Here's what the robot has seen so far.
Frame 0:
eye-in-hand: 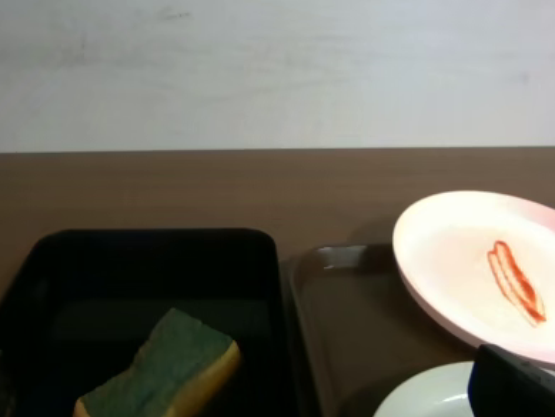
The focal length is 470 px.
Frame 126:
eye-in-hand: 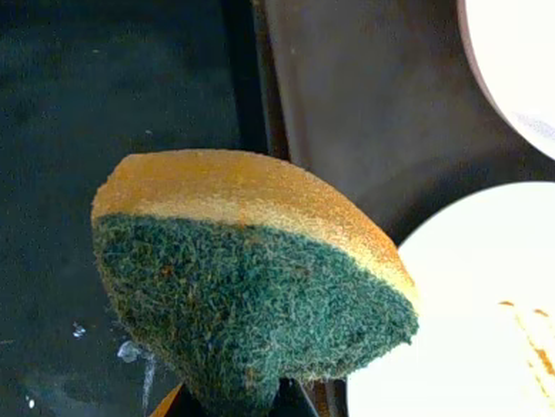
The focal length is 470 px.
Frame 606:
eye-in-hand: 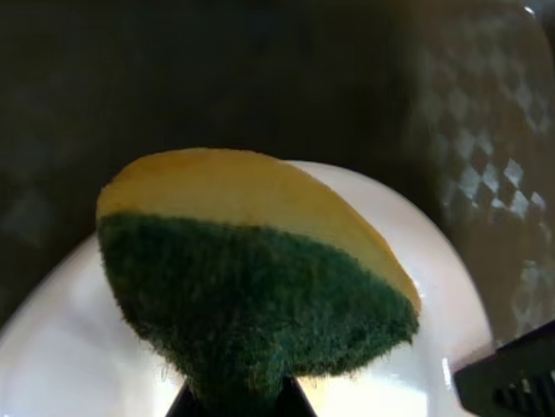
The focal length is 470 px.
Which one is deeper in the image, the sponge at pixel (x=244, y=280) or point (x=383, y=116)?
Point (x=383, y=116).

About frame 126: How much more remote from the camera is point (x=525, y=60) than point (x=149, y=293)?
173 mm.

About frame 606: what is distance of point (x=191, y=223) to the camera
65 mm.

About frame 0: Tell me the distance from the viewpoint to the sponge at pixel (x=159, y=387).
258 mm.

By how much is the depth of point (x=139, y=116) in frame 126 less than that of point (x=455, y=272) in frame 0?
178 mm.

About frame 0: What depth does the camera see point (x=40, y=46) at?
531 mm.

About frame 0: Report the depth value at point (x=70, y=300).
350 mm.

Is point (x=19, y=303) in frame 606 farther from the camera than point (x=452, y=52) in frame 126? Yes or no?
No.

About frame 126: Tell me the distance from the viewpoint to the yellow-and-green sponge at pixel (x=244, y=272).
63 mm.

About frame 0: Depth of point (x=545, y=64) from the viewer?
625 mm.

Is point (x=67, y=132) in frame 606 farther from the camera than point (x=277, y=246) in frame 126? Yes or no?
Yes.

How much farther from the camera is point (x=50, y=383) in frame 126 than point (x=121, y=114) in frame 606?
80 mm.

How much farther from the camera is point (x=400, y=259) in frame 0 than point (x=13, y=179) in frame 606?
251 mm.

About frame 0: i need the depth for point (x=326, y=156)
617 mm.

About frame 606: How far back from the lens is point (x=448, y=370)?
188 mm.

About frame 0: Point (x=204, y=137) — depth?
614 mm.

